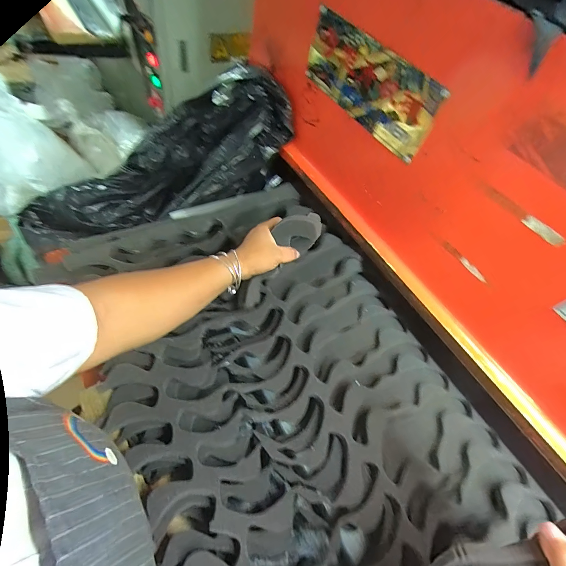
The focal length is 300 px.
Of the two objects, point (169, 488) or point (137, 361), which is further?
point (137, 361)

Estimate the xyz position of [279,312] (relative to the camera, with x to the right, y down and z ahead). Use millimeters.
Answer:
(-6, 53, 541)

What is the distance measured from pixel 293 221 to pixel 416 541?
450 mm

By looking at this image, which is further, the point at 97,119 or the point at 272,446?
the point at 97,119

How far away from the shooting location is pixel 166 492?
1.159ft

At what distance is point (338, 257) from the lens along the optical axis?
60.2 cm

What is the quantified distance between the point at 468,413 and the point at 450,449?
6.7 cm

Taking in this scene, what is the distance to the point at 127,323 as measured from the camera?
390 mm

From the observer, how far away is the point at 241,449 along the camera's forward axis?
0.421m

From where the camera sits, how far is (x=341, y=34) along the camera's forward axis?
51.3 centimetres

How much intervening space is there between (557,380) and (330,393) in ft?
0.990

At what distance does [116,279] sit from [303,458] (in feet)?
1.143

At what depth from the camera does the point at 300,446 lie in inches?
16.76

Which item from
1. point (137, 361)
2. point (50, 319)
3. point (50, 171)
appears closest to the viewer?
point (50, 319)

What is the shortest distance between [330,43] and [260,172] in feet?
0.886

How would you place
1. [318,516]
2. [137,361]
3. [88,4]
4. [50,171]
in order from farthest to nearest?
[88,4] → [50,171] → [137,361] → [318,516]

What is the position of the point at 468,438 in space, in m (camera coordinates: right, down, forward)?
(0.283, 0.237, 0.462)

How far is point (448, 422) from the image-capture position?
46.7cm

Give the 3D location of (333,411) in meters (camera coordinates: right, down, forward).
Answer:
(0.076, 0.191, 0.449)

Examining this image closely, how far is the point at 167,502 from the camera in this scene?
0.349 m

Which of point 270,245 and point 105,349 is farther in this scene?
point 270,245

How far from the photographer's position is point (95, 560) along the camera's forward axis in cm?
19.4

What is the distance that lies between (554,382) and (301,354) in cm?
34.4
